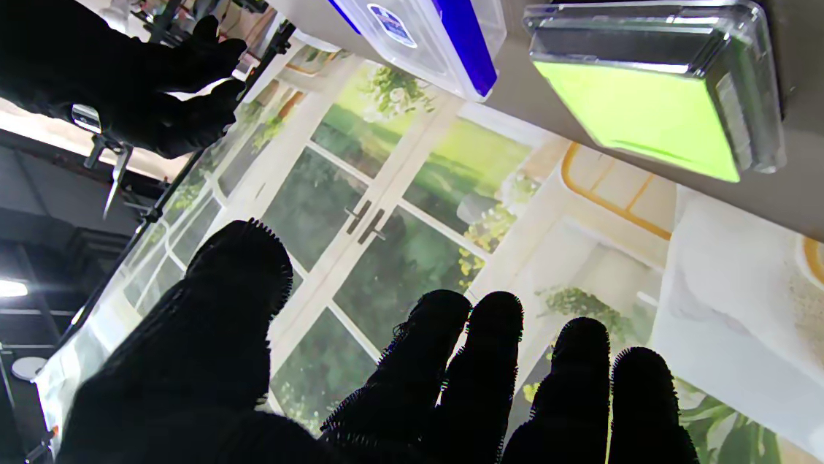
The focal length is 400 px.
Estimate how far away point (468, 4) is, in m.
0.290
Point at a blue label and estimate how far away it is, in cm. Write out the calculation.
Pixel: (393, 26)
Edges: (371, 3), (415, 48)
Apparent size = √((415 − 371)² + (48 − 3)²) = 63 px
True size ≈ 5.2 cm
Depth = focal length × true size / apparent size = 400 × 5.2 / 63 = 33.0 cm
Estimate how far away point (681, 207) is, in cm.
48.8
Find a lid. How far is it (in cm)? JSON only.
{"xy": [669, 53], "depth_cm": 22.0}
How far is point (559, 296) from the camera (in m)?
0.506
